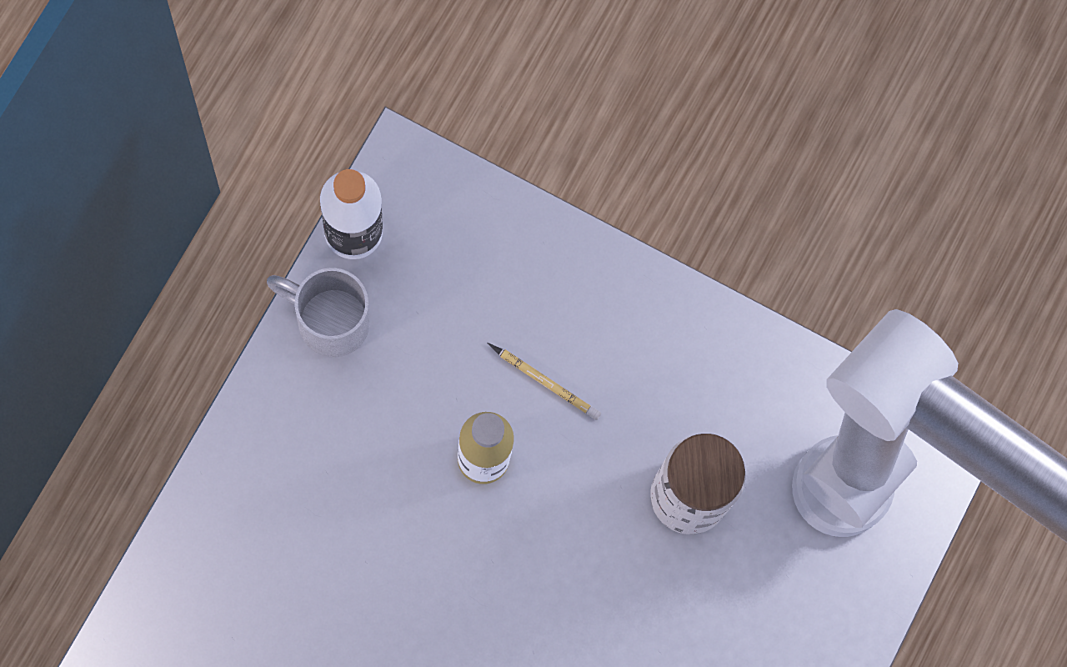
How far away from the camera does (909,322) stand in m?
1.851

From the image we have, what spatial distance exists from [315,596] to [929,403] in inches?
26.42

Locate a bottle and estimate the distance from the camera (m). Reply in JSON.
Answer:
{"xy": [485, 447], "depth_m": 2.109}

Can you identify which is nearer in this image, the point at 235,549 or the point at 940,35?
the point at 235,549

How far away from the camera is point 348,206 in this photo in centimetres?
215.1

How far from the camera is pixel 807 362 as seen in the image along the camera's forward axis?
7.482 ft

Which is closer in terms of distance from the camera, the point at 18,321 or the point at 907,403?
the point at 907,403

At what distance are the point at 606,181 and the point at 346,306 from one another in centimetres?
90.4

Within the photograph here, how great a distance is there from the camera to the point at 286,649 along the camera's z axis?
7.172 ft

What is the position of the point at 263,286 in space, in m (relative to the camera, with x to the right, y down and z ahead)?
(-0.362, -0.063, 3.043)

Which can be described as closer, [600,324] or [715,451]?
[715,451]

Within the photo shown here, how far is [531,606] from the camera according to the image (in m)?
2.208

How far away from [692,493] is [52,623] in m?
1.149

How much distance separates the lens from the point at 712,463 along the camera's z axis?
2105 millimetres

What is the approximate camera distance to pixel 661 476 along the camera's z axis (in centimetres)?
213.5

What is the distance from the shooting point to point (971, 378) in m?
3.064

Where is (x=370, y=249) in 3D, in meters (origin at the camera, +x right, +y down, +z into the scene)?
(-0.163, -0.084, 2.269)

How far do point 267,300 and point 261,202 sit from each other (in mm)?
138
